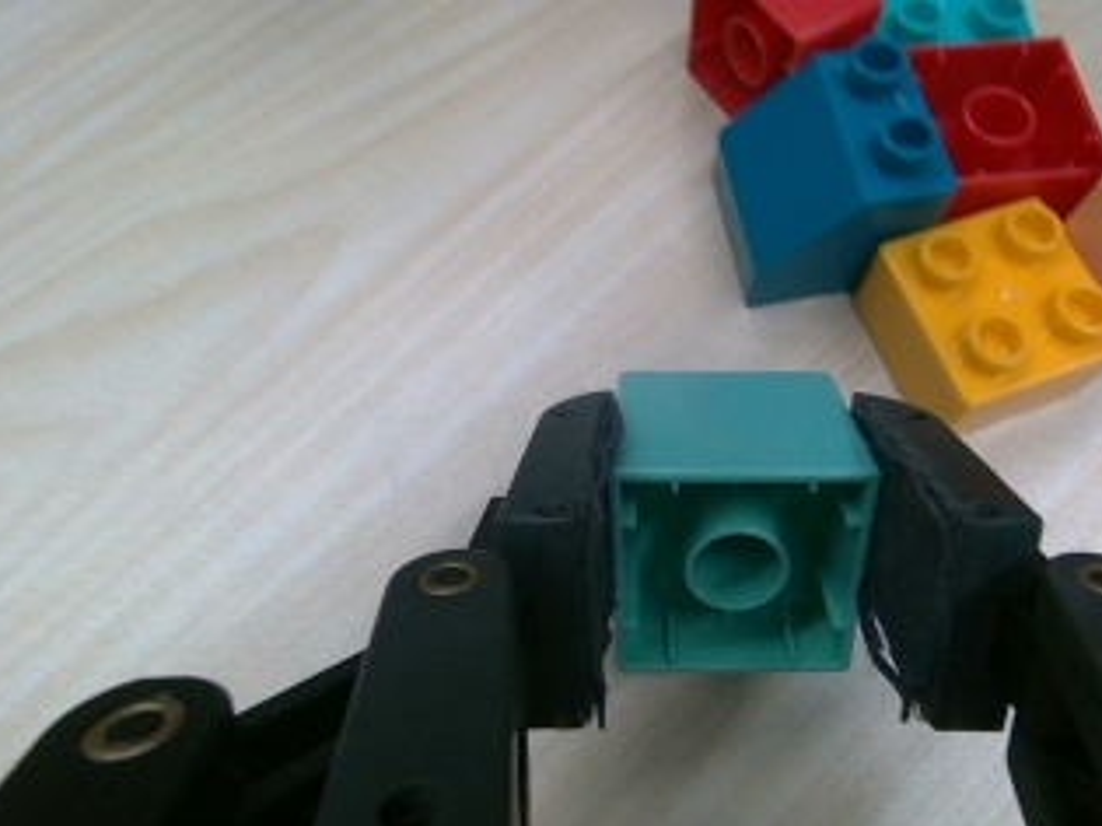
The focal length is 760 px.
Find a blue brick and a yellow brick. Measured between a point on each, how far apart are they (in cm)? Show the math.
Blue brick: pixel (834, 180), depth ≈ 12.5 cm
Yellow brick: pixel (984, 306), depth ≈ 12.5 cm
Difference in the image plane ≈ 3.2 cm
Depth difference = 12.5 − 12.5 = 0.0 cm
Distance = √(difference in the image plane² + depth difference²) = √(3.2² + 0.0²) = 3.2 cm
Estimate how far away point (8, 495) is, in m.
0.13
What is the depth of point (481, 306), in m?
0.14
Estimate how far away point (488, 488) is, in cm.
13.2
